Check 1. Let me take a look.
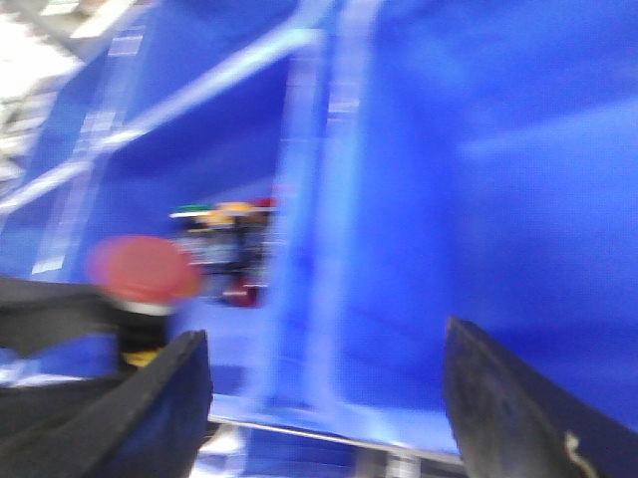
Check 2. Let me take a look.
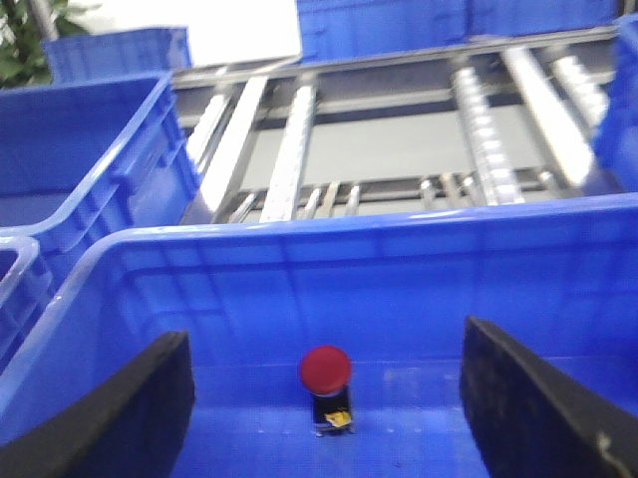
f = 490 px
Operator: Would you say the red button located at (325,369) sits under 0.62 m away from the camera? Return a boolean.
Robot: true
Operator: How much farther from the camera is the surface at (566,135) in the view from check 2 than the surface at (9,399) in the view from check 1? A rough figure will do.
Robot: 0.42 m
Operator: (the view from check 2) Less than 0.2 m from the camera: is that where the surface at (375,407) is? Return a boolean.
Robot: false
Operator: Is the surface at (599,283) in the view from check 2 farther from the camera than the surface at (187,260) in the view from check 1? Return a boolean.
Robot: true
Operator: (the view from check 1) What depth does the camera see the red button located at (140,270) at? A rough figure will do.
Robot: 0.19 m
